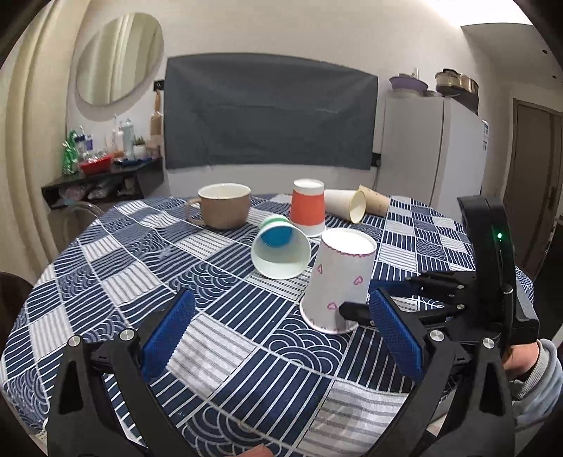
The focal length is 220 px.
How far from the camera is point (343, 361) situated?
0.551ft

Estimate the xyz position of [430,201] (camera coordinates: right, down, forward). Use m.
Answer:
(0.716, -0.131, 0.857)

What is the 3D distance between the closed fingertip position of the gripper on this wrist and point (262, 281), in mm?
148

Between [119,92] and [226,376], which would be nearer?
[226,376]

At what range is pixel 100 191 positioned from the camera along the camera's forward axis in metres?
0.701

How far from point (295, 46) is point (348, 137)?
61.0 centimetres

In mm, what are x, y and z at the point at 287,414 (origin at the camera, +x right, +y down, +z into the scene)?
(5, 141, 120)

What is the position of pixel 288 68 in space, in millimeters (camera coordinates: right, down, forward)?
(37, -822, 889)

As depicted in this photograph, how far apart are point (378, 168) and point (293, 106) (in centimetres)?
65.9

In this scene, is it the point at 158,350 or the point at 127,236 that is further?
the point at 127,236

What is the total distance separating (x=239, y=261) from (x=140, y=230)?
0.755 ft

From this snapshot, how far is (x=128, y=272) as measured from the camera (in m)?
0.251

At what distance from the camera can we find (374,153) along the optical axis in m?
1.194

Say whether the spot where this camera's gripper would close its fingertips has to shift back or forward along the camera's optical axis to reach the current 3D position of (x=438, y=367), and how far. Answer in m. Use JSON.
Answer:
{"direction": "back", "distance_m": 0.085}

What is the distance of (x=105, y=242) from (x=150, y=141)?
0.809m

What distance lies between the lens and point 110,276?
0.236m

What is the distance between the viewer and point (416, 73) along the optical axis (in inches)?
37.82

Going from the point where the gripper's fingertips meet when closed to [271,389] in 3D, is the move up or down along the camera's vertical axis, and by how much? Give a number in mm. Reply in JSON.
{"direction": "down", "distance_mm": 96}

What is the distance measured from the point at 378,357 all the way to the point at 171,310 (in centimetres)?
18.8

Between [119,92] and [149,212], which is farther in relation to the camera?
[119,92]

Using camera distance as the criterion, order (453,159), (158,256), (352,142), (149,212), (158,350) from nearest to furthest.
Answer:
(158,350) → (158,256) → (149,212) → (453,159) → (352,142)

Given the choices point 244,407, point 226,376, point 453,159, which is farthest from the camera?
point 453,159

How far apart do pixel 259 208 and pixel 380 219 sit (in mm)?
302

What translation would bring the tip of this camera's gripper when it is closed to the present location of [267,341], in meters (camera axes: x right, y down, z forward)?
(-0.012, 0.073, 0.058)

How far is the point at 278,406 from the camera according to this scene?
4.98 inches

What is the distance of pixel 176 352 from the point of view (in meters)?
0.161

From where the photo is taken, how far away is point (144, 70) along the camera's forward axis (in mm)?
714
